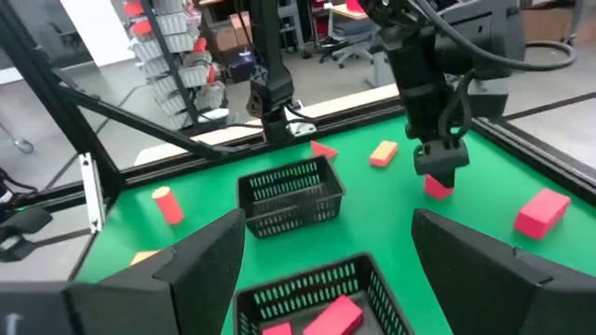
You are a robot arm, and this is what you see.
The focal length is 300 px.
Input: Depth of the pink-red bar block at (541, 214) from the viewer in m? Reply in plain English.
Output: It's roughly 0.345m from the lens.
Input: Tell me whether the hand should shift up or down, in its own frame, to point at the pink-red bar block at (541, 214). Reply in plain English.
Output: It's down in the gripper's frame.
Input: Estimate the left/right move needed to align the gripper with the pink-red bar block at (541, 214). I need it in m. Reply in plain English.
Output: Probably 0.270m right.
